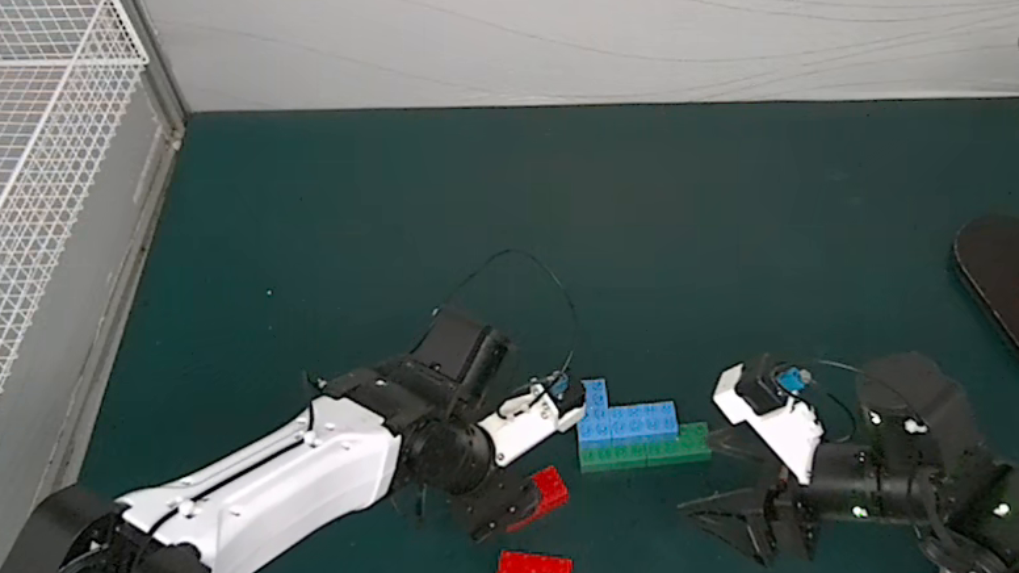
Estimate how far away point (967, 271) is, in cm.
106.5
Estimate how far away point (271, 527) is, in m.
0.52
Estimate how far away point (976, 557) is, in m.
0.61
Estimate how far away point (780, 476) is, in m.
0.70
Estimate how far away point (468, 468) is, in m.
0.75
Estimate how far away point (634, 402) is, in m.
0.94
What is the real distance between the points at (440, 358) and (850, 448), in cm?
31.0
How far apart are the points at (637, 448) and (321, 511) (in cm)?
42.6
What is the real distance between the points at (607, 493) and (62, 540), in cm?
55.3
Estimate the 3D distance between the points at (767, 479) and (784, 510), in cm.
2.5
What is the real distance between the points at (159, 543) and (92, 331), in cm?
71.5
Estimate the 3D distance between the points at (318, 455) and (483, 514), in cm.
24.8
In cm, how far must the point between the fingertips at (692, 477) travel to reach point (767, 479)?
9.0
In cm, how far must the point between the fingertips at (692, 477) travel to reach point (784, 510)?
10.6
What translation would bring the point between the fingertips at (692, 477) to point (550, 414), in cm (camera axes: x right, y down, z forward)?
-11.6, -4.4, 3.0
